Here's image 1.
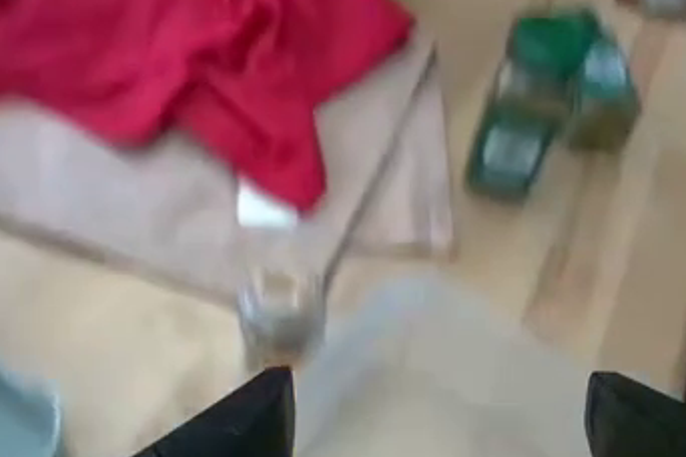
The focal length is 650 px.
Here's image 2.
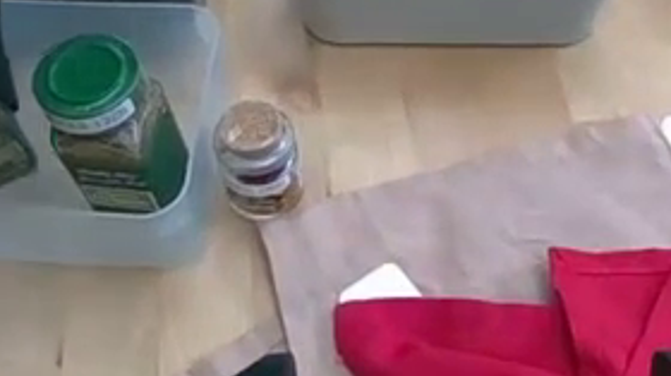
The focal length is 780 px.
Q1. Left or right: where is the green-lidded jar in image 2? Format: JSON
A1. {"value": "left"}

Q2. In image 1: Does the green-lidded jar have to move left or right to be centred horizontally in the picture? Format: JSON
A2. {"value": "left"}

